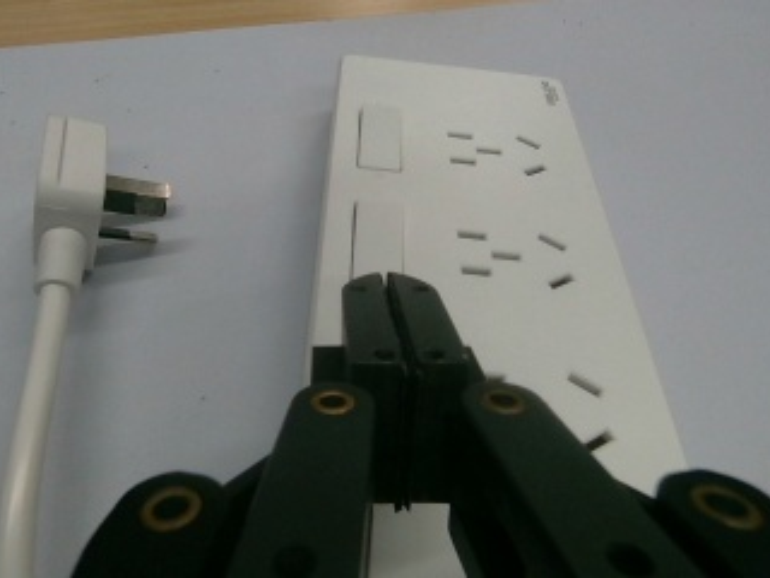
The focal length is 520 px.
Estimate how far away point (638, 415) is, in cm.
12.0
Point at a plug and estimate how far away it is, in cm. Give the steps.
Position in the image: (80, 193)
Edges: (38, 200), (157, 217)
Span in pixels = sqrt((157 - 38)**2 + (217 - 200)**2) = 120 px
Real span ~ 3.3 cm
Distance = focal length * real span / span in pixels = 520 * 3.3 / 120 = 14.3 cm
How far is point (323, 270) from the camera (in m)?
0.137
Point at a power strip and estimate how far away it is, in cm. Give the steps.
Position in the image: (463, 208)
Edges: (320, 254), (626, 288)
Span in pixels = sqrt((626 - 320)**2 + (288 - 254)**2) = 308 px
Real span ~ 8.4 cm
Distance = focal length * real span / span in pixels = 520 * 8.4 / 308 = 14.2 cm
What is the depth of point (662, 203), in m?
0.199
